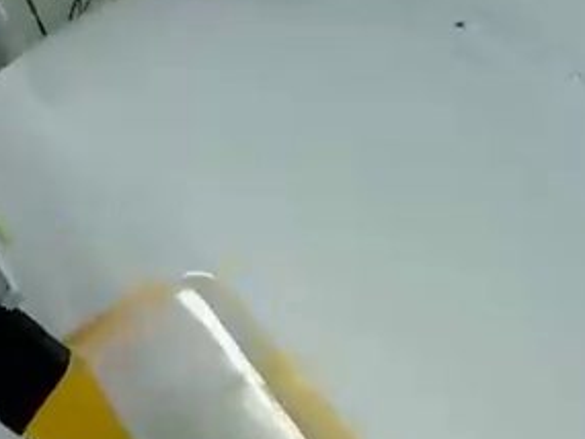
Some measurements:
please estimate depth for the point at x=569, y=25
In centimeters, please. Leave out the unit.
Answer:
37.5
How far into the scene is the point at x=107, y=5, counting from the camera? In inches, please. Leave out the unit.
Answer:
22.9
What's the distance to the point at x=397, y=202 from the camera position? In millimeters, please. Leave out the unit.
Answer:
265
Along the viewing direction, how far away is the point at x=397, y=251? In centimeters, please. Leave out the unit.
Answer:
24.4
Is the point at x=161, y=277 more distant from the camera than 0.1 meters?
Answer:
Yes
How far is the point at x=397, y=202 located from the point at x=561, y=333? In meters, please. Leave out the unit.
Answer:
0.126
